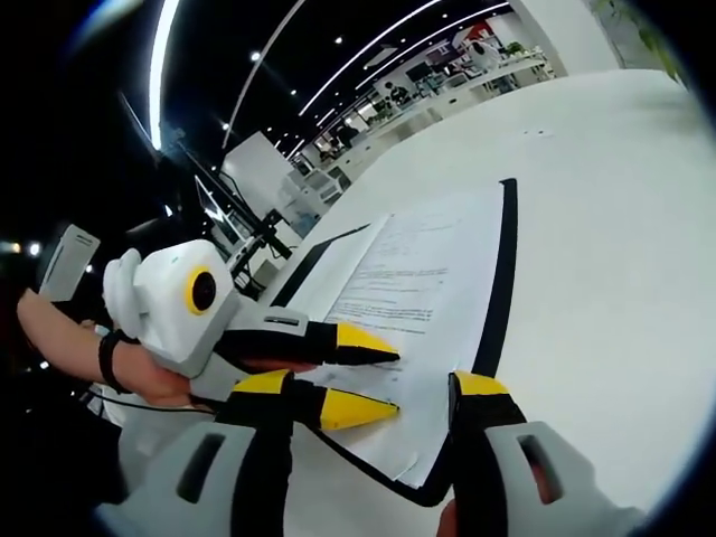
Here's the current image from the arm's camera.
Q: What's the range from the camera to the point at (397, 422)? Round it. Use a full sentence.
A: From the viewpoint of this photo, the point at (397, 422) is 5 inches away.
Q: How far is the point at (502, 339) located from the point at (524, 408)? Round it. Use a full sentence.
A: The 3D distance between the point at (502, 339) and the point at (524, 408) comes to 2 inches.
Q: please estimate depth for the point at (453, 178)
Round it. Use a full sentence.
A: From the look of it, the point at (453, 178) is 13 inches from the camera.
Q: How much distance separates the camera from the point at (512, 196)? Round it. Use a full sentence.
A: The point at (512, 196) appears at a camera distance of 8 inches.
